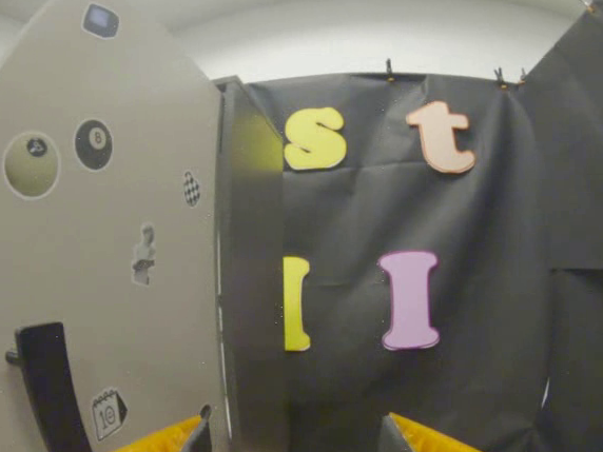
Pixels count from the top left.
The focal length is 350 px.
<question>what is the distance from camera to the surface at (396, 156) minus the distance to the shoe cabinet door seen at (83, 253)</question>
<answer>The camera's distance to the surface at (396, 156) is greater than its distance to the shoe cabinet door seen at (83, 253) by 762 mm.</answer>
<question>What depth would a depth sensor at the camera report for the surface at (244, 133)?</question>
<answer>The camera depth at the surface at (244, 133) is 528 mm.</answer>
<question>Does the surface at (482, 162) sit beyond the 600 mm mark from the camera?</question>
<answer>Yes</answer>
